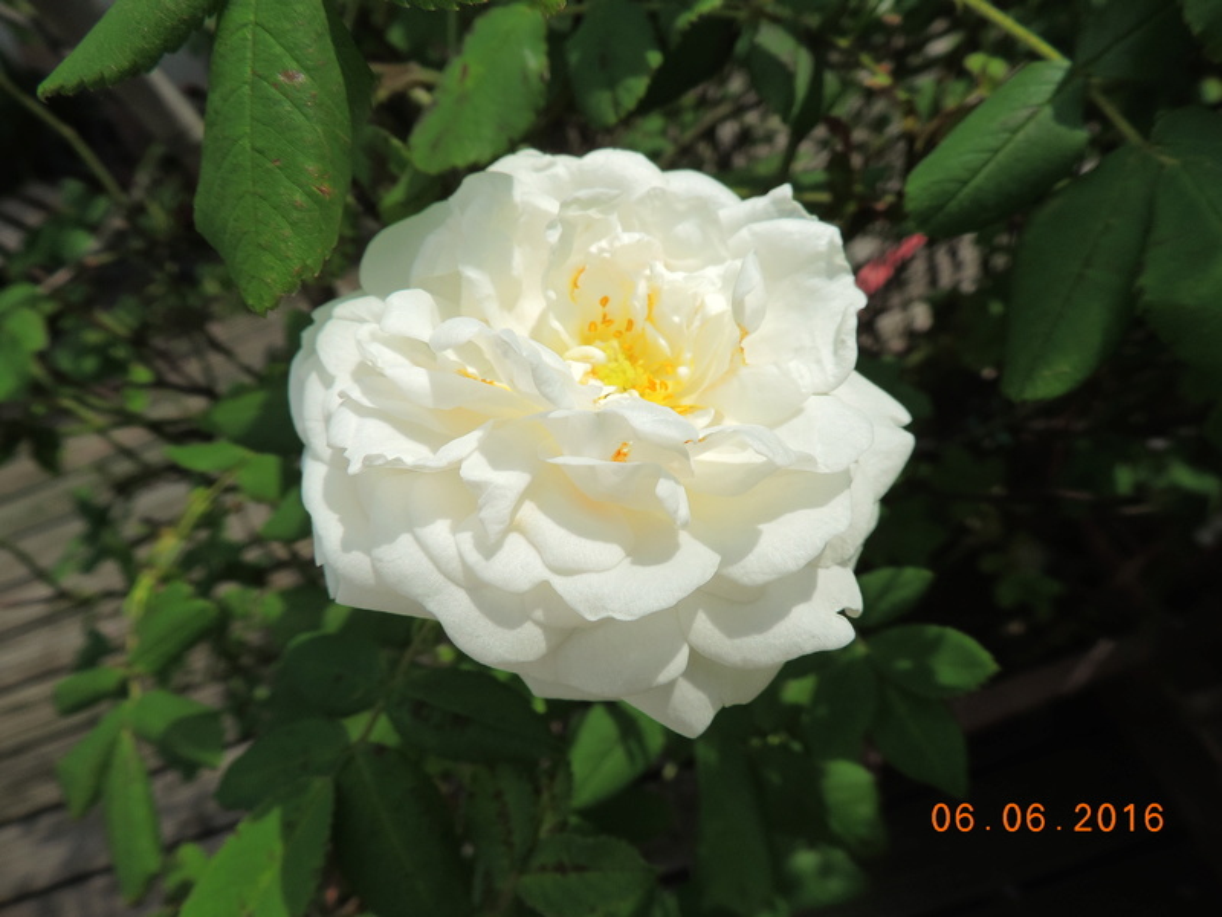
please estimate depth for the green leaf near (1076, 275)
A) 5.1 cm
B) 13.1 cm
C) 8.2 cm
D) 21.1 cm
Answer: B
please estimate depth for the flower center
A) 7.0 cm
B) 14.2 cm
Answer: B
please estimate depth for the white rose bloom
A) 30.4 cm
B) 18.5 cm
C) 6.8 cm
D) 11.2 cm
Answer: D
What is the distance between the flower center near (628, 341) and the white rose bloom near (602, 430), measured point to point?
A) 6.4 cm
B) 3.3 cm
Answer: B
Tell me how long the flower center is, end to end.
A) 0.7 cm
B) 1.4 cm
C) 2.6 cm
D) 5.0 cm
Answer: C
